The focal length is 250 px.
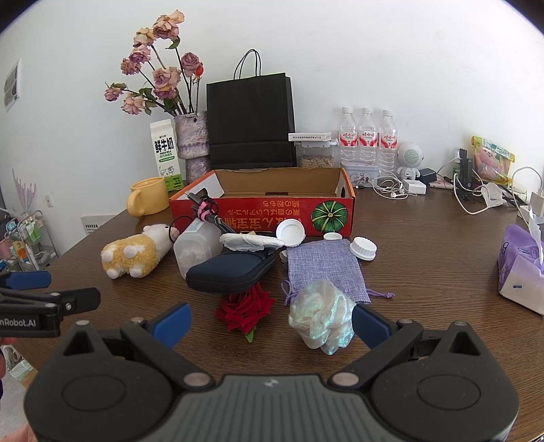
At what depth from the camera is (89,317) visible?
271 millimetres

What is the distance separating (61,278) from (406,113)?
1004 mm

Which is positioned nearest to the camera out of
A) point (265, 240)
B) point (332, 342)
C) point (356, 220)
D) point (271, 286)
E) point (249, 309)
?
point (332, 342)

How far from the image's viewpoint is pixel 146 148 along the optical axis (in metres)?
0.89

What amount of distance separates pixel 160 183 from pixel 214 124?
0.26 meters

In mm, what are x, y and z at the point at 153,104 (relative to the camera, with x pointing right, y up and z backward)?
(-377, 445, -644)

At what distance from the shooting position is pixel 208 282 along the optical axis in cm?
23.6

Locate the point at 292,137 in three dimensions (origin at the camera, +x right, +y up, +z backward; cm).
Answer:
(5.1, 27.7, -60.6)

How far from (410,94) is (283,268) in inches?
27.91

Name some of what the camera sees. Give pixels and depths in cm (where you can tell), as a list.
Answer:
- white mask (252,241): 28.2 cm
- shimmery white mesh ball (321,315)

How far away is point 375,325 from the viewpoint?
10.4 centimetres

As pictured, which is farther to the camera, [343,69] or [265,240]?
[343,69]

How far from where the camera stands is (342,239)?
1.353ft

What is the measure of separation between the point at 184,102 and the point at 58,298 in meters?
0.82

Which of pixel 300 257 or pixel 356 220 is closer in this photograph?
pixel 300 257

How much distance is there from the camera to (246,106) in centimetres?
65.1

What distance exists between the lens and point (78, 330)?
0.07 m

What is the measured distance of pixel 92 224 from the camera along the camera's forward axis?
3.808 feet
